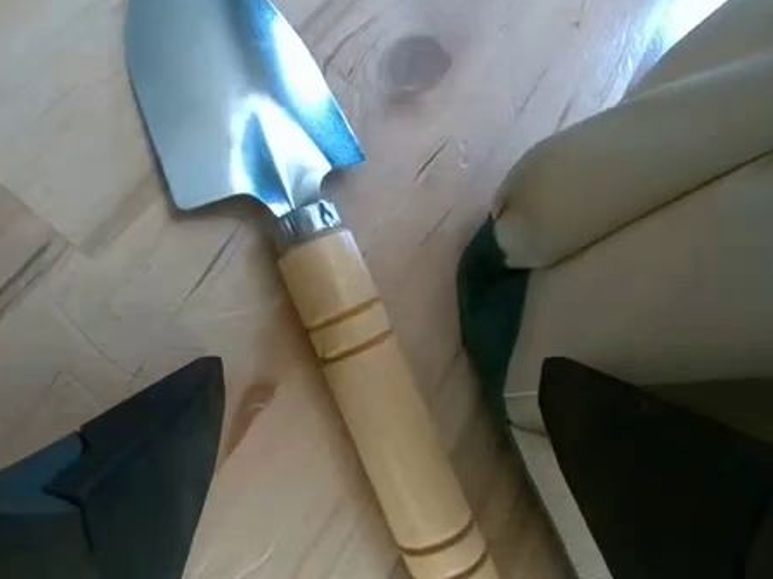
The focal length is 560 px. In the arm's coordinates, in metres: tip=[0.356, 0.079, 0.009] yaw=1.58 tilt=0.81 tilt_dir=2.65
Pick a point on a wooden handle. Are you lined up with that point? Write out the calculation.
Wooden handle: at (373, 423)
Spot straight below the gripper: (379, 378)
Error right in the picture ≈ 0.000 m
Error up in the picture ≈ -0.009 m
Picture right, in the arm's axes = (cos(yaw), sin(yaw)) = (cos(1.58), sin(1.58)) = (-0.009, 1.000)
Picture up, in the arm's axes = (-sin(yaw), cos(yaw)) = (-1.000, -0.009)
Move = error right * picture right + error up * picture up = 0.000 * (-0.009, 1.000) + (-0.009) * (-1.000, -0.009) = (0.009, 0.000) m
Target = tip + move = (0.356, 0.079) + (0.009, 0.000) = (0.365, 0.079) m
Length of the move = sqrt(0.009^2 + 0.000^2) = 0.009 m
Lined up (within 0.02 m)? 0.009 < 0.02, so yes
